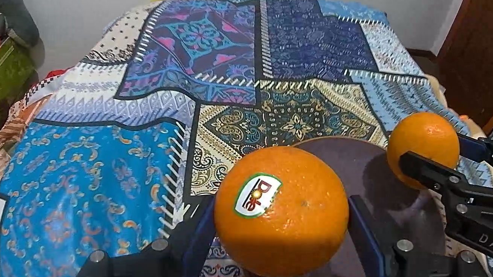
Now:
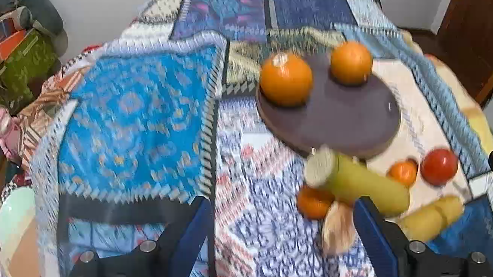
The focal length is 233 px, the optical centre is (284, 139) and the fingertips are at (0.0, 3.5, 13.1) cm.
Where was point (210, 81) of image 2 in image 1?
[164, 196]
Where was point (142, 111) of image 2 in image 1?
[75, 243]
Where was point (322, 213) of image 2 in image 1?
out of view
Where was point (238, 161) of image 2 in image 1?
out of view
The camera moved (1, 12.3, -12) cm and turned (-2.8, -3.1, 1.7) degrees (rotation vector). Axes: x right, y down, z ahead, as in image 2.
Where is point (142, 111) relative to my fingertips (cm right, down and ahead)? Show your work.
Same point in image 1: (75, 243)
Lens distortion: too large to triangulate
Estimated depth ≈ 25.1 cm
Right of the camera ≈ -17.7 cm
Down from the camera ≈ -3.4 cm
Offset = (right, down, depth) − fingertips = (-17.7, -3.4, 25.1) − (0.0, 3.5, 13.1) = (-17.7, -6.9, 12.0) cm
Between the fingers? no
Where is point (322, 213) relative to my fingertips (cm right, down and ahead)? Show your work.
Same point in image 1: out of view, so can't triangulate
Estimated depth ≈ 20.1 cm
Right of the camera ≈ 3.5 cm
Down from the camera ≈ 6.8 cm
Offset = (right, down, depth) − fingertips = (3.5, 6.8, 20.1) − (0.0, 3.5, 13.1) = (3.5, 3.3, 7.0) cm
Between the fingers? no
